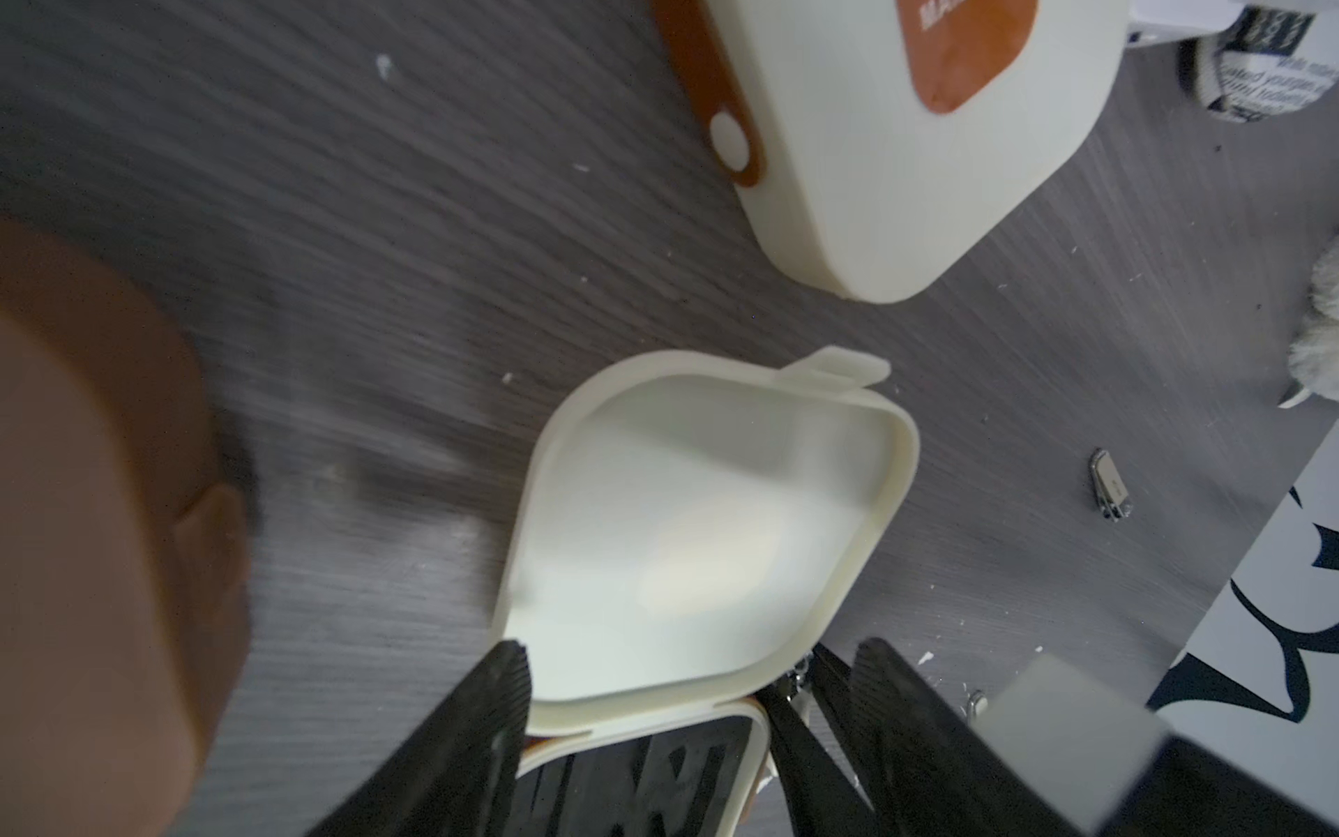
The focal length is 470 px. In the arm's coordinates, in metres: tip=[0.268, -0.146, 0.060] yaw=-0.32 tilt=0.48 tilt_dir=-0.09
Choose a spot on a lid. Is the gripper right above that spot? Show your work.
Lid: at (718, 483)
Going straight down, the gripper lands at: (627, 573)
Gap right in the picture ≈ 0.025 m
Gap up in the picture ≈ 0.021 m
Picture right, in the arm's axes = (cos(yaw), sin(yaw)) = (cos(-0.32), sin(-0.32)) = (0.949, -0.315)
Picture up, in the arm's axes = (-sin(yaw), cos(yaw)) = (0.315, 0.949)
Move = gap right × picture right + gap up × picture up = 0.025 × (0.949, -0.315) + 0.021 × (0.315, 0.949) = (0.030, 0.012) m
Target = tip + move = (0.268, -0.146) + (0.030, 0.012) = (0.298, -0.134) m
Length of the move = √(0.030² + 0.012²) = 0.032 m
Lined up (within 0.02 m)? 0.032 ≥ 0.02, so no
